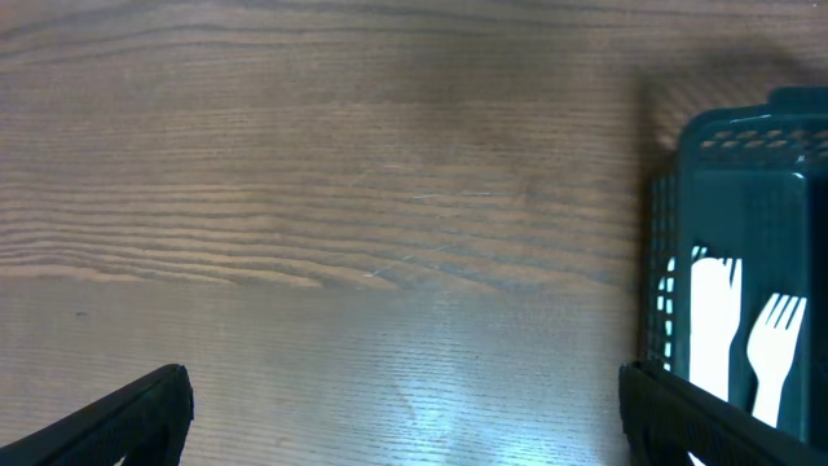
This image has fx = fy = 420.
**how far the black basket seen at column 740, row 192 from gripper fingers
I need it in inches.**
11.5

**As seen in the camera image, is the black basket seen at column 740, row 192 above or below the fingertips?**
above

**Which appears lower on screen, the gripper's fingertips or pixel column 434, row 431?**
pixel column 434, row 431

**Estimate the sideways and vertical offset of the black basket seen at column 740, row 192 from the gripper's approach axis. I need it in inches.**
8.6 to the right, then 1.0 down

